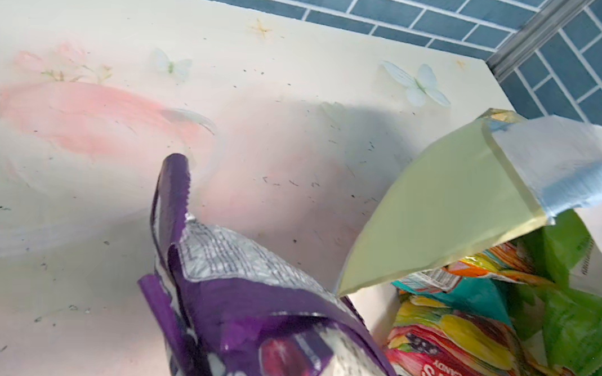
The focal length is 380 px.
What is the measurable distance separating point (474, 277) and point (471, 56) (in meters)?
0.545

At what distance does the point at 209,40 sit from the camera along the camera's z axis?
424mm

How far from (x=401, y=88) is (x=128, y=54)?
1.226ft

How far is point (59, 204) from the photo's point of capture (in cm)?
26.0

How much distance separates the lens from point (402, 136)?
506 mm

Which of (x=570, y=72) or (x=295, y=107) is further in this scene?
(x=570, y=72)

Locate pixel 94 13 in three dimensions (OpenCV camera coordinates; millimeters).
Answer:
(-211, -165, 363)

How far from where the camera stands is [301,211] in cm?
36.9

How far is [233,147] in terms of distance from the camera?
367 millimetres

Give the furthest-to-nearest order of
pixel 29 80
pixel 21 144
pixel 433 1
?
pixel 433 1, pixel 29 80, pixel 21 144

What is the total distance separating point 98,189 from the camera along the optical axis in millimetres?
280

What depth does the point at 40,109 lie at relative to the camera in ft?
0.945

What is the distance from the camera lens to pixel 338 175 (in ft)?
1.365

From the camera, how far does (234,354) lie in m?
0.077

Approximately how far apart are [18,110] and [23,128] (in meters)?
0.017

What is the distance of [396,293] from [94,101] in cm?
32.4

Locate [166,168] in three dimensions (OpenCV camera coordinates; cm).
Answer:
(-4.6, -0.6, 12.2)

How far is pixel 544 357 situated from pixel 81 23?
49.5 centimetres

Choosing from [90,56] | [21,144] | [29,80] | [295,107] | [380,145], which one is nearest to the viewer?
[21,144]

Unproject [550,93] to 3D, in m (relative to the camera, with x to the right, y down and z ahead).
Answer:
(0.423, -0.152, 0.726)

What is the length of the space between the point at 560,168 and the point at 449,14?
0.520m

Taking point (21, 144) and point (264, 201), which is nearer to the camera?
point (21, 144)

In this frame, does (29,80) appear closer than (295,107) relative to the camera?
Yes
